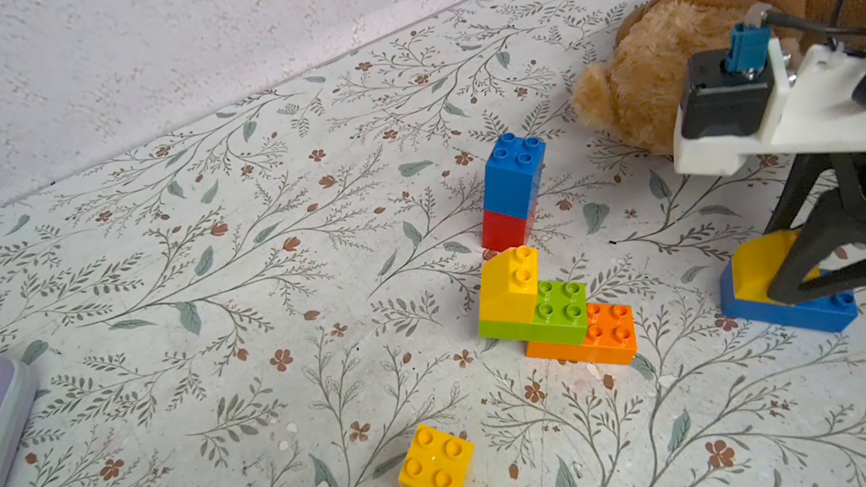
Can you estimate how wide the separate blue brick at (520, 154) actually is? Something like 3.5 cm.
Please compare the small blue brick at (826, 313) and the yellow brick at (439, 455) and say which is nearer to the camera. Closer: the yellow brick
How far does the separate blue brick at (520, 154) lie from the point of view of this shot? Around 30.7 cm.
